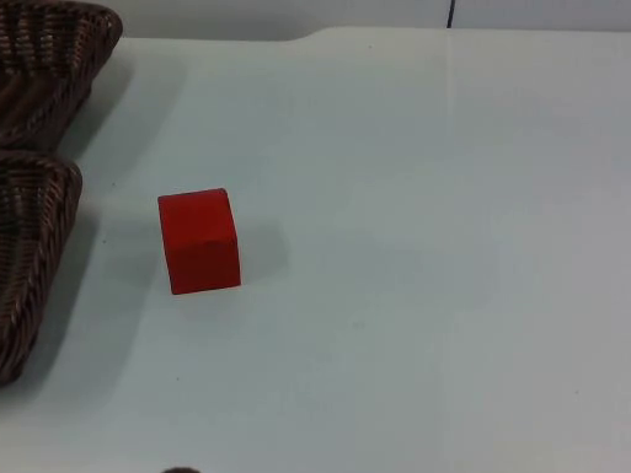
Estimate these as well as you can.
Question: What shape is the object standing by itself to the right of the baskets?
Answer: A cube

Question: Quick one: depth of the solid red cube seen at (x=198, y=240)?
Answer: approx. 47.8 cm

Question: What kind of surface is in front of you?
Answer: A plain white tabletop

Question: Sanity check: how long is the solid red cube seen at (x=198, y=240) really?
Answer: approx. 6.7 cm

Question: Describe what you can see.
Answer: A red cube sits on a white surface, with two dark brown woven baskets partly visible at the left edge.

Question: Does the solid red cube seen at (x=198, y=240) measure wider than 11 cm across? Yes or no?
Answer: no

